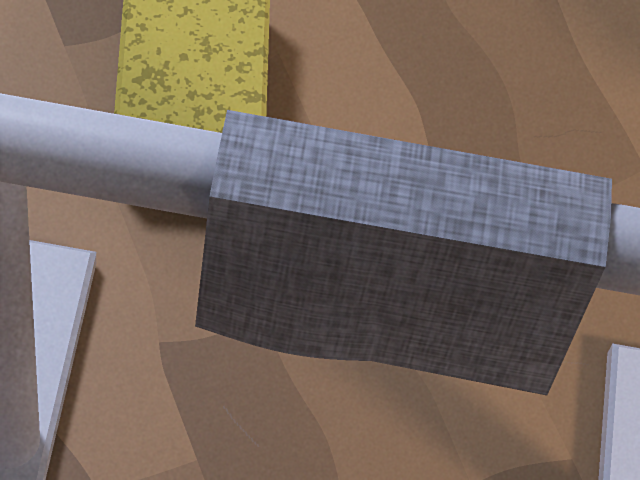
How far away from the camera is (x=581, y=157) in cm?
74.6

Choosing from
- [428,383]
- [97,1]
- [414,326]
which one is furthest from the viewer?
[97,1]

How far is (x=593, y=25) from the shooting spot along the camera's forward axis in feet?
2.56

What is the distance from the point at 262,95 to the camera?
0.70 meters

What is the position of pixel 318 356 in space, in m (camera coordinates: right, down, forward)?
(0.000, 0.033, 0.522)

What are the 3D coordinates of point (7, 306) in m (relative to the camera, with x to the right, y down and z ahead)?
(-0.091, 0.019, 0.542)

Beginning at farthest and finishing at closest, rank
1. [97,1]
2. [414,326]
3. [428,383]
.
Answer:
1. [97,1]
2. [428,383]
3. [414,326]

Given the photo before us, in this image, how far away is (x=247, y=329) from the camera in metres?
0.52

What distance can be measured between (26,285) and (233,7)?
8.24 inches

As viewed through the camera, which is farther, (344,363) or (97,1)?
(97,1)

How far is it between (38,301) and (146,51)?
104mm

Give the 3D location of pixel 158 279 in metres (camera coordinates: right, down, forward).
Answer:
(-0.060, 0.015, 0.698)

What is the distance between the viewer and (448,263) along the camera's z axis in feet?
1.56

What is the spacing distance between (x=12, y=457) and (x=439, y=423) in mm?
155

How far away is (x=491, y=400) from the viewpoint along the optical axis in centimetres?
68.8

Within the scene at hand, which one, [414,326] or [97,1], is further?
[97,1]

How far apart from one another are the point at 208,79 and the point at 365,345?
0.21 m

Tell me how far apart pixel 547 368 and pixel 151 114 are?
0.23 m

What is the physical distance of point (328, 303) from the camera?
0.50m

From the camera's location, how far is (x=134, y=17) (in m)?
0.71

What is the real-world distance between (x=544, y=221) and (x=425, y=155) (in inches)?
1.37

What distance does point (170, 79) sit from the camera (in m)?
0.70
